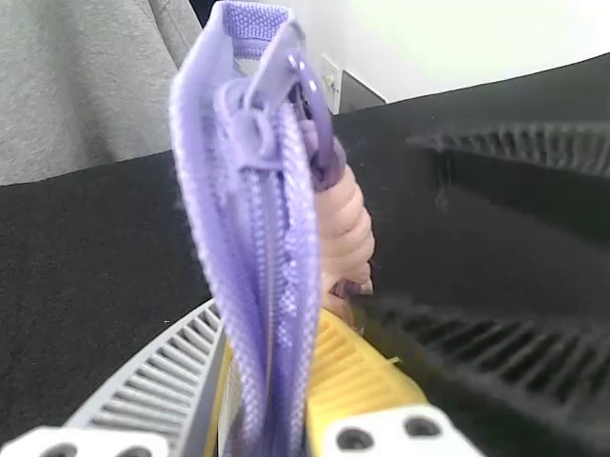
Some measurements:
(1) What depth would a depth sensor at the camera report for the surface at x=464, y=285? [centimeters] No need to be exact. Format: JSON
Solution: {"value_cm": 33}
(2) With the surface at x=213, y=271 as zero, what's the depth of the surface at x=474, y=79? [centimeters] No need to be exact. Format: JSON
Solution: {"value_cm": 70}
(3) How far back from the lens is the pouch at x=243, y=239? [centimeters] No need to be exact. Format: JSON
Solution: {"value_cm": 9}
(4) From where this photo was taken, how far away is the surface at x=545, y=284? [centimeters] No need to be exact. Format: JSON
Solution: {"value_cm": 32}
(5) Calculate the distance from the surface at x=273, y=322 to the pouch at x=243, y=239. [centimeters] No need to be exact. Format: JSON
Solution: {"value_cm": 2}
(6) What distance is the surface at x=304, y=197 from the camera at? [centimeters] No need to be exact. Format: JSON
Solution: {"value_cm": 9}
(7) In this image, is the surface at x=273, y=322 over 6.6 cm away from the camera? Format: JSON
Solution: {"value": true}
